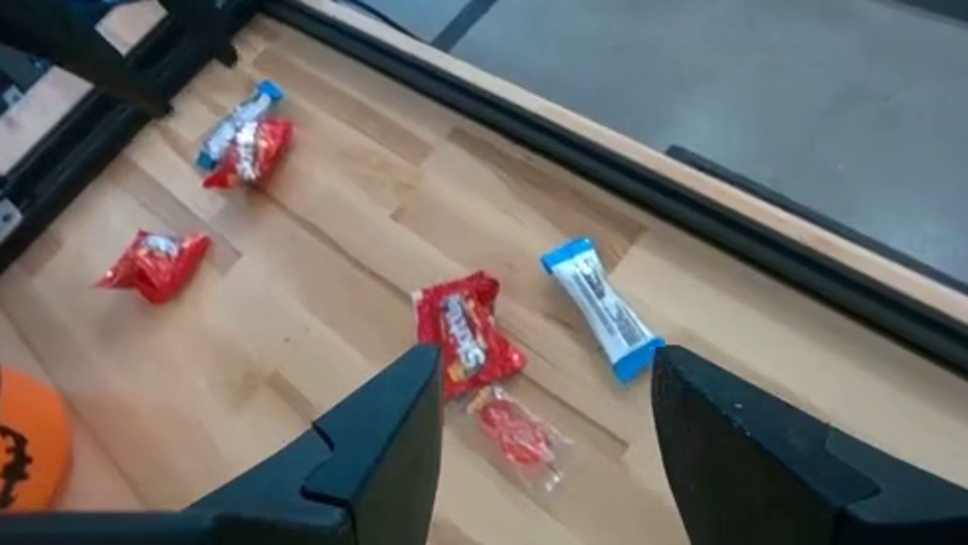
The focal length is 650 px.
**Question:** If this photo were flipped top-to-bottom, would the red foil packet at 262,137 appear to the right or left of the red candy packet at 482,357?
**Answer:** left

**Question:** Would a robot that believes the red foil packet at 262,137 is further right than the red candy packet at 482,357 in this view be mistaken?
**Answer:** yes

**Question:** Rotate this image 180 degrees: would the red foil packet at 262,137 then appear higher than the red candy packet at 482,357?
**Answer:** no

